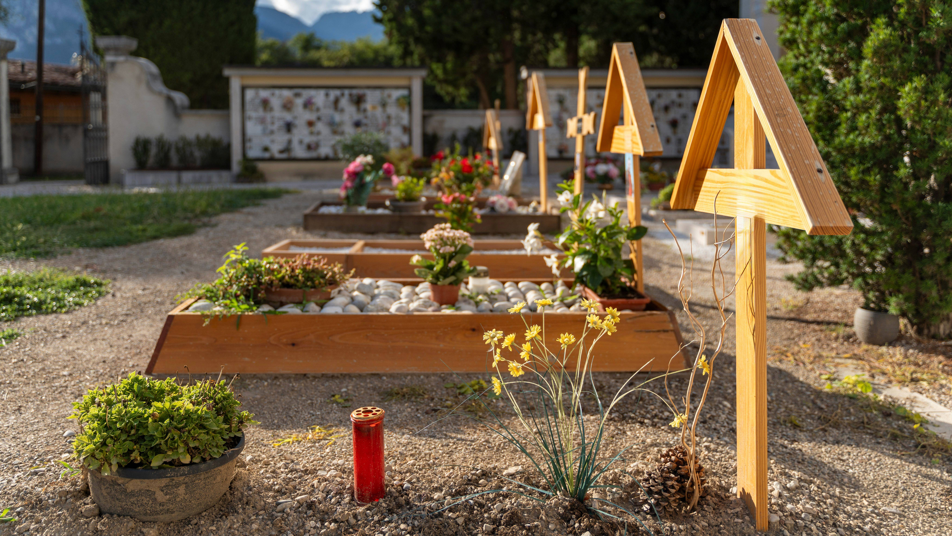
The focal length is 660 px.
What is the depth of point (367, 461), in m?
2.256
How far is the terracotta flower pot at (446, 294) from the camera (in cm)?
428.1
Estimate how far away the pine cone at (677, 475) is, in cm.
227.5
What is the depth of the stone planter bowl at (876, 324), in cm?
436.7
